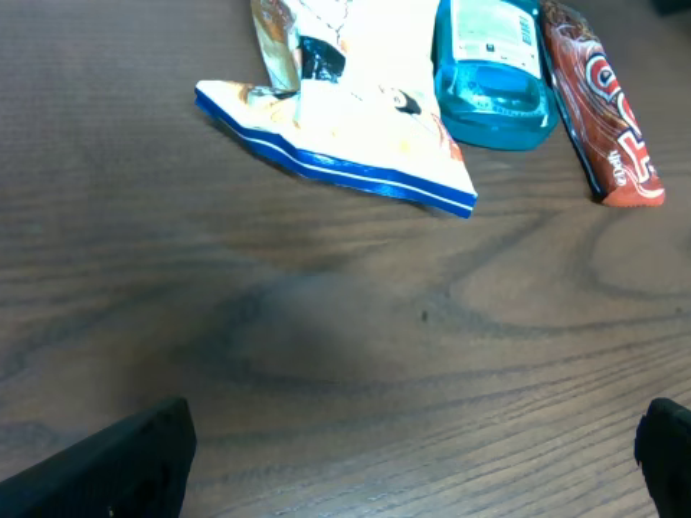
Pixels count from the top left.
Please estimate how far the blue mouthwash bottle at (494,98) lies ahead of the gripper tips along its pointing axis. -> Something like 0.210 m.
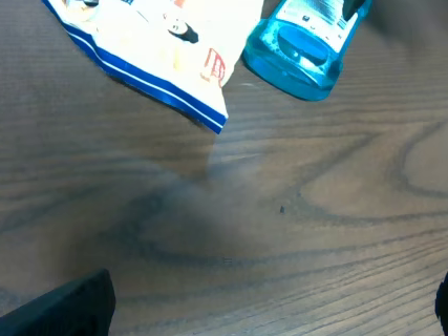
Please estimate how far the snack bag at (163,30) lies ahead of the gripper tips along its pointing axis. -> Something like 0.150 m.
